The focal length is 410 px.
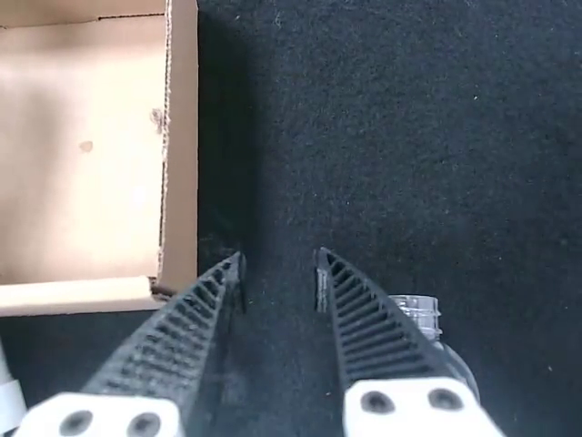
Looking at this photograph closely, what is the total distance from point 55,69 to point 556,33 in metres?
0.244

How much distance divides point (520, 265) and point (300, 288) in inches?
3.55

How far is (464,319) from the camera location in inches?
6.52

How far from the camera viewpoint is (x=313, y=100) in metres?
0.195

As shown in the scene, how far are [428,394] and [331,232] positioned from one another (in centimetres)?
10.3

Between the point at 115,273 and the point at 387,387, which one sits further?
the point at 115,273

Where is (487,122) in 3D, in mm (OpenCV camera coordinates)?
(91, -41, 185)

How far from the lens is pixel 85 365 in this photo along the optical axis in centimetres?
17.8

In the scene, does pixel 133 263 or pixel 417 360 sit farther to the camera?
pixel 133 263

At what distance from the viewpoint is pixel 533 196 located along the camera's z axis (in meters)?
0.175

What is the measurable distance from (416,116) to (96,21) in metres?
0.167

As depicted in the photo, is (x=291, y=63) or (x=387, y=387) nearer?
(x=387, y=387)

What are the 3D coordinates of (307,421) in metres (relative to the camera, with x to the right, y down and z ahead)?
(0.009, 0.082, 0.166)

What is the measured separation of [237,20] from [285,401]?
0.180 meters

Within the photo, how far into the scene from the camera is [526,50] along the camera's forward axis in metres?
0.193

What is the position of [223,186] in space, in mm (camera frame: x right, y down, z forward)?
(-28, -13, 188)

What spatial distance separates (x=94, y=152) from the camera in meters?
0.196

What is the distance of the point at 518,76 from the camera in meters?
0.190

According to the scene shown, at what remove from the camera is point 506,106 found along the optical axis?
0.611 ft

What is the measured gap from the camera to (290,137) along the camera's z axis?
191 mm

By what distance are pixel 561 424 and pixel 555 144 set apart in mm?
114
